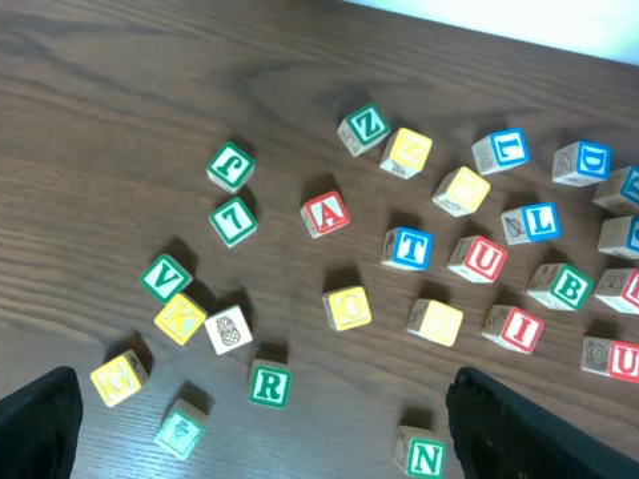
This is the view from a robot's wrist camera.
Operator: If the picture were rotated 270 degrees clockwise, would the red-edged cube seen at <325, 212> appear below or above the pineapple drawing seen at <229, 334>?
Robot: above
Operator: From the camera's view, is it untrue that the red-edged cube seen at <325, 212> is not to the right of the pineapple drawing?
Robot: yes
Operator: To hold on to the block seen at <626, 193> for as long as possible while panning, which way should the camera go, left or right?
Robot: right
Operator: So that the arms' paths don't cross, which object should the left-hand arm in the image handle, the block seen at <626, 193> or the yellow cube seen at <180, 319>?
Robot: the yellow cube
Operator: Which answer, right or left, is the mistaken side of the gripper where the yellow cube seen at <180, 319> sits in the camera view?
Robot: right
